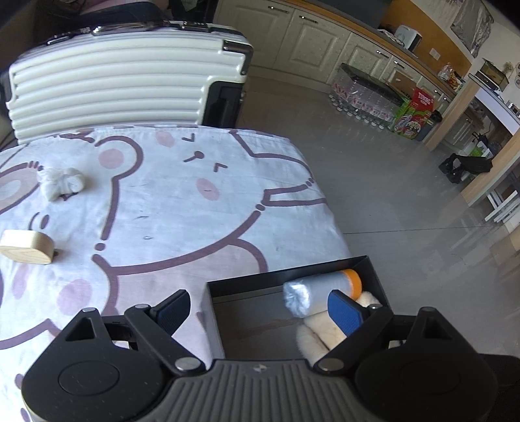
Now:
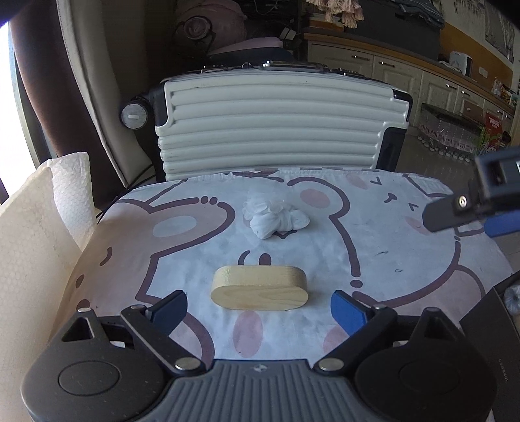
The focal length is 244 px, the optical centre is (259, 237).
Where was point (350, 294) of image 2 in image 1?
[91, 256]
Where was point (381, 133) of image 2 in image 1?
[205, 88]
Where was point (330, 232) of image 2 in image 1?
[103, 194]
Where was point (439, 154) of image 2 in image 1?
[347, 115]
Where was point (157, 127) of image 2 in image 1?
[7, 103]
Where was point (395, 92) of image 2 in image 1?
[227, 43]
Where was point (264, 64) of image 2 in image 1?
[95, 30]
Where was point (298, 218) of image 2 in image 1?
[73, 183]
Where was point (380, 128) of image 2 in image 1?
[204, 82]
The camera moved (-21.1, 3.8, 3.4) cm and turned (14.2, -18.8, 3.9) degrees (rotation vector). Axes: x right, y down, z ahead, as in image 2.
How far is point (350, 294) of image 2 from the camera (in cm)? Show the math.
Same point in image 1: (91, 256)
Lens distortion: too large to triangulate
Depth: about 24.6 cm
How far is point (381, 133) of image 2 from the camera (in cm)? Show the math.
Same point in image 1: (205, 88)
Lens distortion: too large to triangulate
Depth: about 39.3 cm
